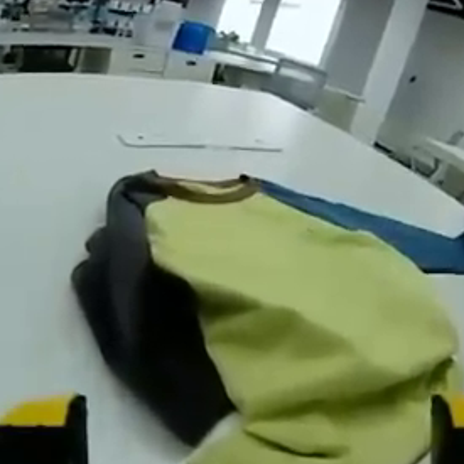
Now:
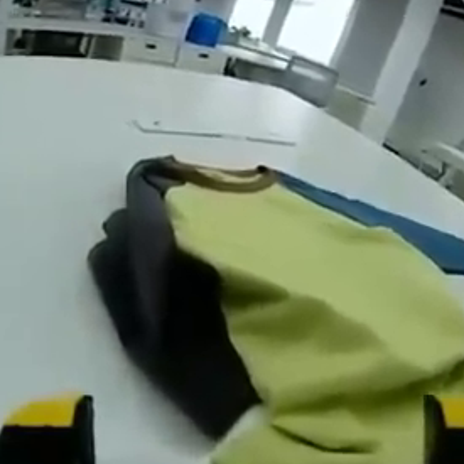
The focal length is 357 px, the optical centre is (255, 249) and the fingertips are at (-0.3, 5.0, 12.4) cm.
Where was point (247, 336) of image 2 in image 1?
[222, 346]
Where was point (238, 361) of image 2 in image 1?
[214, 371]
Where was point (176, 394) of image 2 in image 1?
[154, 404]
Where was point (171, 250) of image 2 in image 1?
[147, 266]
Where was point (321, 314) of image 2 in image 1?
[293, 323]
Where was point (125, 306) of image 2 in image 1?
[104, 321]
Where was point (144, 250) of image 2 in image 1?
[122, 267]
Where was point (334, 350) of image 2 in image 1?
[308, 356]
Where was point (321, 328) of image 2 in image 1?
[294, 336]
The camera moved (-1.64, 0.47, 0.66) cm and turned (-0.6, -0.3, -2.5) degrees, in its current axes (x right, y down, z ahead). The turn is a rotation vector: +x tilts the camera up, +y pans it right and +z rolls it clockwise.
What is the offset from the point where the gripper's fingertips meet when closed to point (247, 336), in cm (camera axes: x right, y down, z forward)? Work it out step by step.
Same point in image 1: (222, 346)
Lens distortion: small
Without the rotation = (222, 346) rotated by (0.6, 0.3, 2.5) degrees = (220, 340)
Parallax in x = 220 − 247 = -27 px
Pixels from centre = 220 − 255 = -35 px
Depth = (focal length × move right − pixels from centre × move ahead) / parallax = (357 × (-1.64) − (-35) × 0.66) / (-27) = (-585.48 − (-23.1)) / (-27) = -562.38 / (-27) = 20.8 cm
Right of the camera = (x − centre x) × depth / focal length = (247 − 255) × 20.8 / 357 = -0.5 cm
Down from the camera = (y − centre y) × depth / focal length = (336 − 249) × 20.8 / 357 = 5.1 cm
From the fingertips = (right, down, depth) − fingertips = (-0.5, 5.1, 20.8) − (-0.3, 5.0, 12.4) = (-0.2, 0.1, 8.4) cm
Between the fingers? no
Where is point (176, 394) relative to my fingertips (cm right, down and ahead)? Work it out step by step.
Same point in image 1: (154, 404)
Lens distortion: too large to triangulate
Depth by eye ≈ 17.1 cm
Right of the camera ≈ -4.1 cm
Down from the camera ≈ 7.5 cm
From the fingertips = (right, down, depth) − fingertips = (-4.1, 7.5, 17.1) − (-0.3, 5.0, 12.4) = (-3.8, 2.5, 4.7) cm
Between the fingers? no
